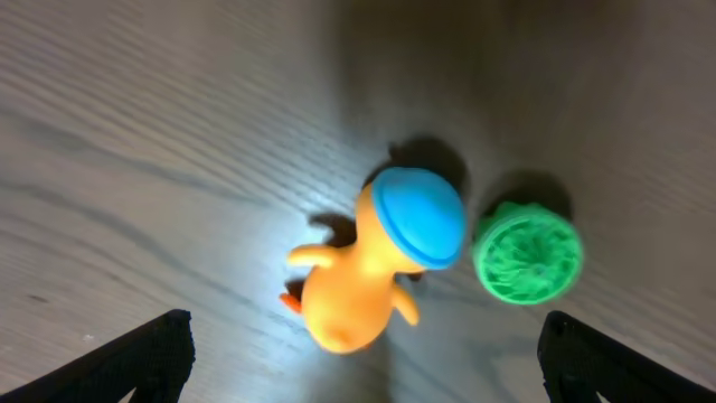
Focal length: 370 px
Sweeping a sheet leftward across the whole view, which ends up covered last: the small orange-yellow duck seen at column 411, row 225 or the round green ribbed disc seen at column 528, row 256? the small orange-yellow duck
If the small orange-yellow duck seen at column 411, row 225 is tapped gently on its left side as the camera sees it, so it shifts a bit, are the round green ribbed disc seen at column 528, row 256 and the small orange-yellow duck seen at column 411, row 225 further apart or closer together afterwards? closer together
